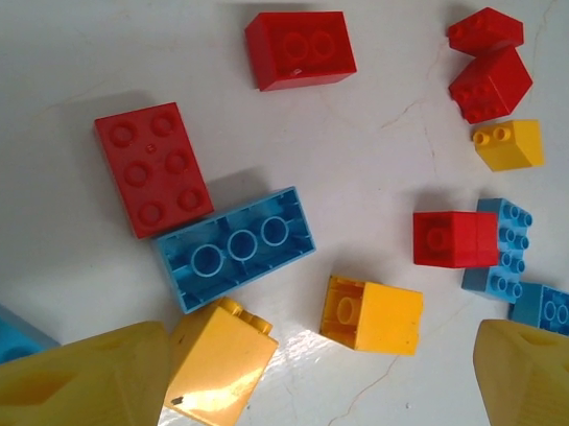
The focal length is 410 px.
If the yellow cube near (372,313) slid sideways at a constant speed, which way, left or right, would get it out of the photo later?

Left.

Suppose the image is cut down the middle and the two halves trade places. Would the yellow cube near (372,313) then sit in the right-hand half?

No.

